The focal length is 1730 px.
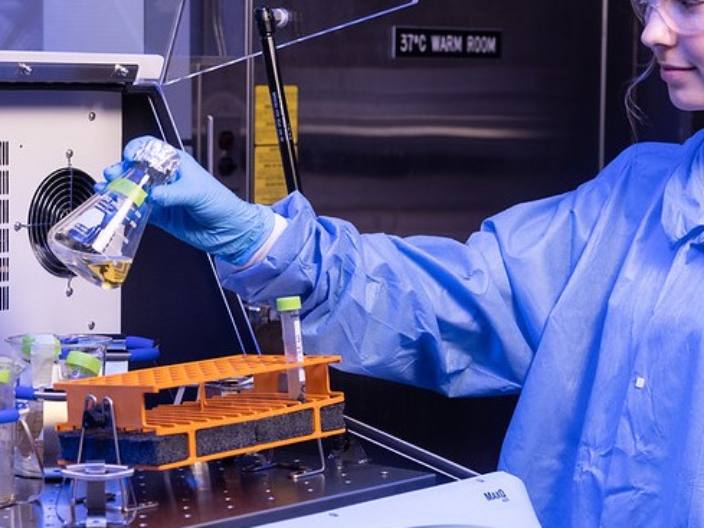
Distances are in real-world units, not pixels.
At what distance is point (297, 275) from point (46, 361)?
0.32 m

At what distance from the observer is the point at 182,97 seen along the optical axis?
2965 mm

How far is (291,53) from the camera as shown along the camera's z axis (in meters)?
3.16

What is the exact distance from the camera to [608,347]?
2041 mm

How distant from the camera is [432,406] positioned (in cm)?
351

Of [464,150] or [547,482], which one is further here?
[464,150]

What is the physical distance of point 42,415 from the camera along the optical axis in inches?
68.3

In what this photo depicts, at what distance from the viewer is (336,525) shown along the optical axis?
157cm

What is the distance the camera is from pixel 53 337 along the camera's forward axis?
187cm

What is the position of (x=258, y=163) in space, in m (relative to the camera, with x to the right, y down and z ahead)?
(-0.17, -0.18, 3.13)

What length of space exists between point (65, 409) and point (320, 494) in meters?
0.27

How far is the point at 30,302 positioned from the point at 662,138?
2235 mm

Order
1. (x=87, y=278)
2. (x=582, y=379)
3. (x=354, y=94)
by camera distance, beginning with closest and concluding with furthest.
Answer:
(x=87, y=278) → (x=582, y=379) → (x=354, y=94)

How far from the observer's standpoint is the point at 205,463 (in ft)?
5.78

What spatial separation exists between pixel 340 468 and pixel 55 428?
0.97 feet

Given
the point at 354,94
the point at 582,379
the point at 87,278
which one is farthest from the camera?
the point at 354,94

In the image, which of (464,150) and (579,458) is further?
(464,150)

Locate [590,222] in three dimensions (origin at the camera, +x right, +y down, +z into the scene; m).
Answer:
(0.30, -0.05, 2.17)

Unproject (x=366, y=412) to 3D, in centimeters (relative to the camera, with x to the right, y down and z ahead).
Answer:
(3, 29, 335)

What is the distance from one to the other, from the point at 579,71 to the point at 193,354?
1908mm

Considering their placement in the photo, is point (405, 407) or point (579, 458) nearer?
point (579, 458)

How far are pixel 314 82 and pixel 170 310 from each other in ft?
4.02

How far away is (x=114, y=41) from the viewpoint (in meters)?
2.00
